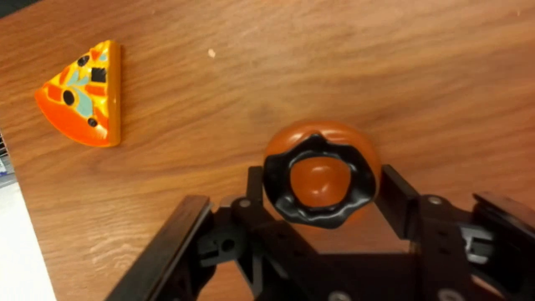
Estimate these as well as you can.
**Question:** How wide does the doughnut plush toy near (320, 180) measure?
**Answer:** 60 mm, roughly.

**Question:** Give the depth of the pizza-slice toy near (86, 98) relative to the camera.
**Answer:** 209 mm from the camera.

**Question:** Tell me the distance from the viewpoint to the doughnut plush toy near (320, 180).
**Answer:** 158 mm.

